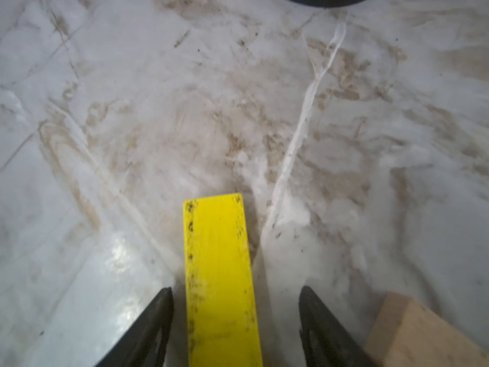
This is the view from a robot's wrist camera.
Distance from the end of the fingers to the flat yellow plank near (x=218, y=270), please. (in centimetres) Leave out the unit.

1.7

